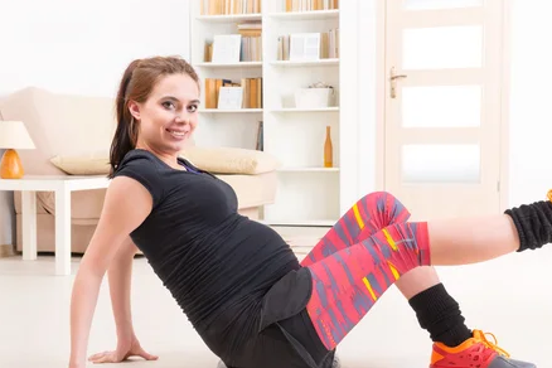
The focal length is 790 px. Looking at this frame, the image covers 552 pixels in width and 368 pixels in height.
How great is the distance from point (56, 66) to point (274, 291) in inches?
141

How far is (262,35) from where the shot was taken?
6.21 metres

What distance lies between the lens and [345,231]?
1.75 metres

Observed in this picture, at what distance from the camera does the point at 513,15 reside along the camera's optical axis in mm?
6035

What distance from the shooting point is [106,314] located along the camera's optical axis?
2.66 metres

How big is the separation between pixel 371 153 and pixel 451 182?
67cm

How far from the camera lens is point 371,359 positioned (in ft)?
6.51

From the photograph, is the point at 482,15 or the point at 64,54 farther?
the point at 482,15

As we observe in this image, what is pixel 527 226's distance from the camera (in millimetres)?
1468

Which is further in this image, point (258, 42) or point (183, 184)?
point (258, 42)

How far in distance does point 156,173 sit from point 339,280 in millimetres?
417

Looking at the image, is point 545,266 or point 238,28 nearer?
point 545,266

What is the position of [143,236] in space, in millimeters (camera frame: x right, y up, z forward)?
(-270, -106, 1617)

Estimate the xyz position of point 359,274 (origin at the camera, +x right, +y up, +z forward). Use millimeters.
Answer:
(164, -177, 1547)

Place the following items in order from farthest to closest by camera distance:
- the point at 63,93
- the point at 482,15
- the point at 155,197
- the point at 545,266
the point at 482,15
the point at 63,93
the point at 545,266
the point at 155,197

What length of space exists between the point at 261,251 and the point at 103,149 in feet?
9.72

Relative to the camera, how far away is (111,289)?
72.6 inches

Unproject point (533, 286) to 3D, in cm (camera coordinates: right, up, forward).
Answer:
(105, -42, 319)

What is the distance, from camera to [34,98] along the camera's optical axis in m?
4.26

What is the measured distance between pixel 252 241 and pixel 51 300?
59.0 inches

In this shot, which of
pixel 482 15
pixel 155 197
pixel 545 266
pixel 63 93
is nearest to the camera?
pixel 155 197

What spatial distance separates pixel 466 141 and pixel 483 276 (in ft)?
9.27

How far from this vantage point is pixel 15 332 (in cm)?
238
